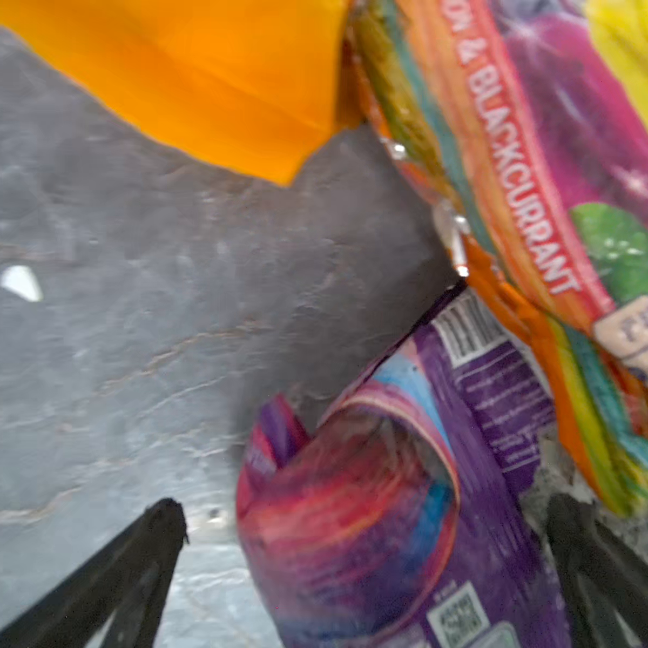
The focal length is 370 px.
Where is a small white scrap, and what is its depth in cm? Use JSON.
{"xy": [20, 284], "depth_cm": 11.5}
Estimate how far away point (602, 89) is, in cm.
6.5
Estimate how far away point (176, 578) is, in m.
0.118
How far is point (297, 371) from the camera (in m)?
0.116
